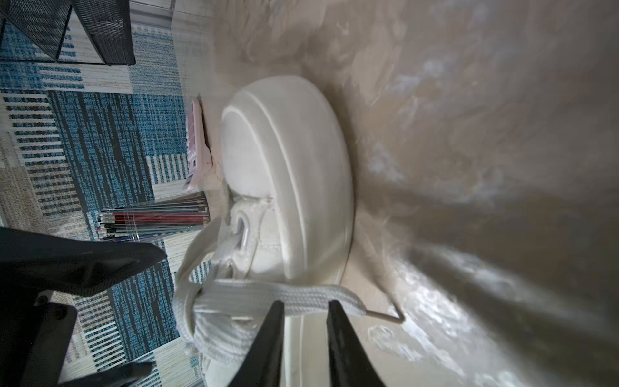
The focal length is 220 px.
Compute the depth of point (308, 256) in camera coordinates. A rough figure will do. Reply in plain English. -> From the viewpoint of this photo, point (308, 256) is 11 centimeters away.
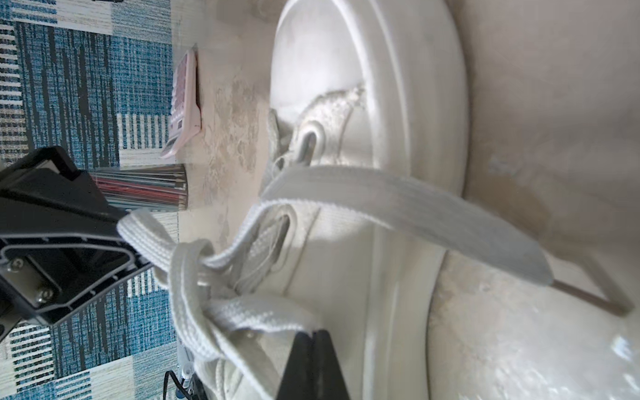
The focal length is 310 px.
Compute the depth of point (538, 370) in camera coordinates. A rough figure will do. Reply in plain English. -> From the viewpoint of this photo, point (538, 370) is 11 centimeters away.
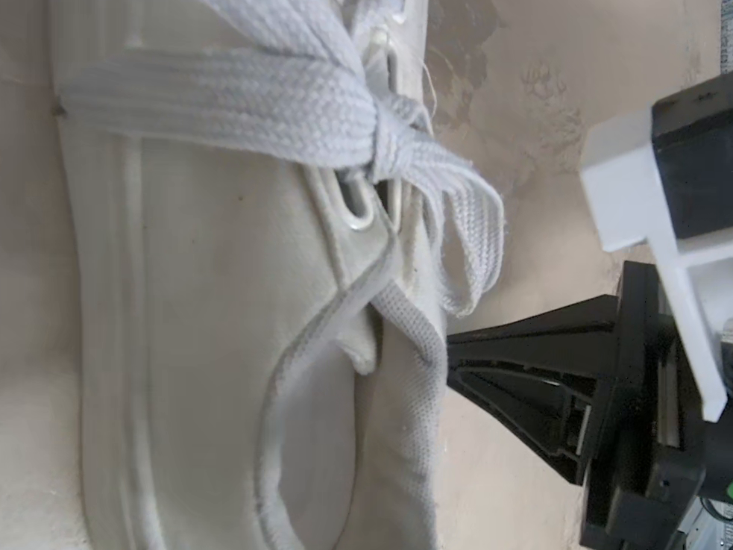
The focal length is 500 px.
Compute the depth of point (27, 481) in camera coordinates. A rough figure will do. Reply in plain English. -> From the viewpoint of this photo, point (27, 481) is 14 centimeters away.
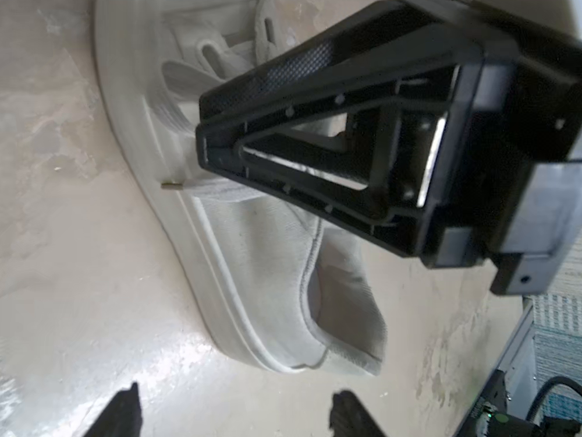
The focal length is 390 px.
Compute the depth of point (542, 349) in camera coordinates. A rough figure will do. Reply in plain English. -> From the viewpoint of this photo, point (542, 349) is 85 centimeters away.
